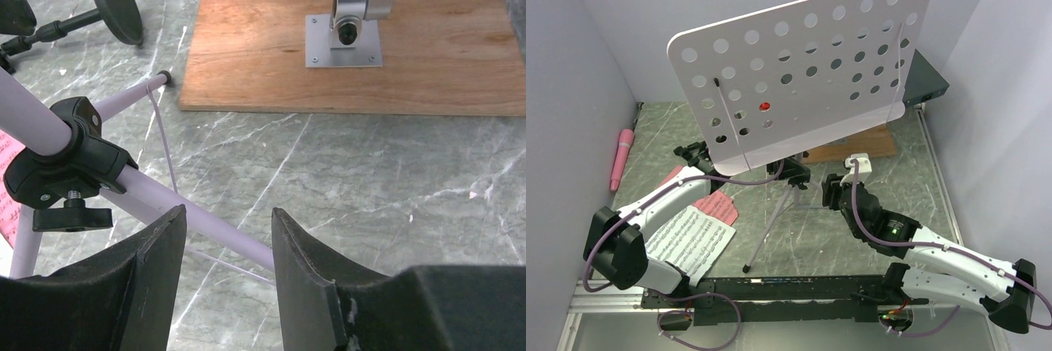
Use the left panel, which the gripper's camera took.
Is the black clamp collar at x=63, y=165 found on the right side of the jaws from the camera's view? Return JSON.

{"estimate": false}

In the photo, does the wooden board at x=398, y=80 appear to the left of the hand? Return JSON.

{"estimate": false}

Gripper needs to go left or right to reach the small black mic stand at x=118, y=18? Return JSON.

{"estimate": "left"}

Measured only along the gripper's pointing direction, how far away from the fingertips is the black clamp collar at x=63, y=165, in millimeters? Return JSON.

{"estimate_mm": 18}

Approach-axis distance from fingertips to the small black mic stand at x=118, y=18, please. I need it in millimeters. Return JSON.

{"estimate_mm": 366}

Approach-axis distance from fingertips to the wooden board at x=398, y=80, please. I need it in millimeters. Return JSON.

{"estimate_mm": 272}

